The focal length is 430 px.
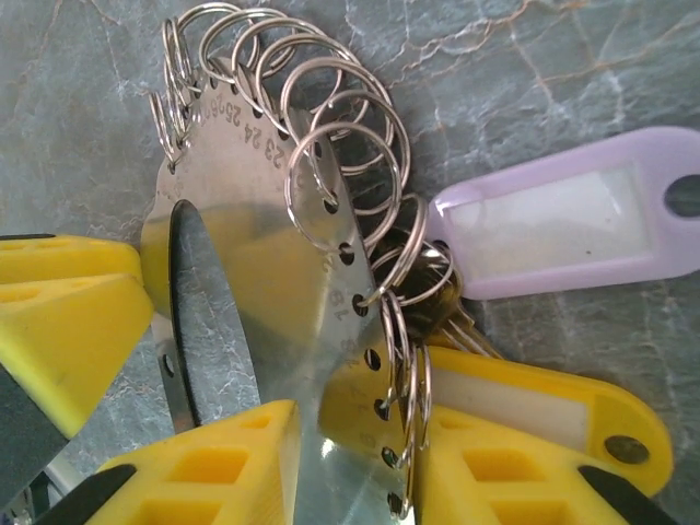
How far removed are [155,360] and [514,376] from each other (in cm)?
13.8

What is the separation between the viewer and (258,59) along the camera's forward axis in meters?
0.102

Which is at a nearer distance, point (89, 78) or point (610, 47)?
point (610, 47)

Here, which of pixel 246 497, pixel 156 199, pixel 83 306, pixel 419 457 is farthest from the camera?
pixel 156 199

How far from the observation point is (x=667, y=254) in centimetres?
6.3

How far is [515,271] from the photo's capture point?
0.077 metres

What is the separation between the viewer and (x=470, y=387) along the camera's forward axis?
0.270 feet

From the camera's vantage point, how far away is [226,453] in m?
0.071

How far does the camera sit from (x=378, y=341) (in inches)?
3.24

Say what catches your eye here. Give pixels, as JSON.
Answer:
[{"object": "keyring", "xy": [252, 263]}]

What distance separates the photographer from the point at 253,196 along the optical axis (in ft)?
0.334

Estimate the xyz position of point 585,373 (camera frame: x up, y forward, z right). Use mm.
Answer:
(-20, 73, 40)

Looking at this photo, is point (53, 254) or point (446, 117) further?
point (53, 254)

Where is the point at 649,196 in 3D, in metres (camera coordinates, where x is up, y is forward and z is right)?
(0.009, 0.063, 0.044)

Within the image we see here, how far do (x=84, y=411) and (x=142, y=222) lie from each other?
0.070 m

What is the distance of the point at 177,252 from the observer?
0.141 metres

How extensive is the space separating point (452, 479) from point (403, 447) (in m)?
0.022
